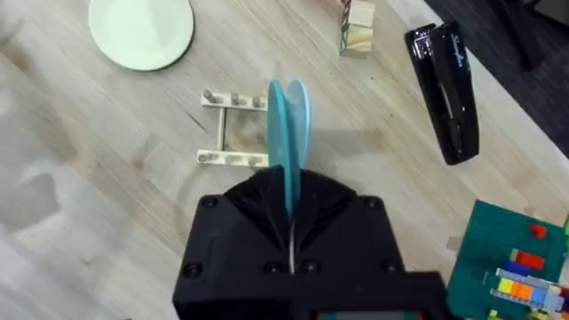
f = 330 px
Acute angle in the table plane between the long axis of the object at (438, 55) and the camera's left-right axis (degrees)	71°
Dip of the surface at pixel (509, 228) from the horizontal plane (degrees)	3°
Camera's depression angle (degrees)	82°
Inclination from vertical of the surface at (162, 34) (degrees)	88°
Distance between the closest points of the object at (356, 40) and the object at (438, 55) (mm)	53 mm
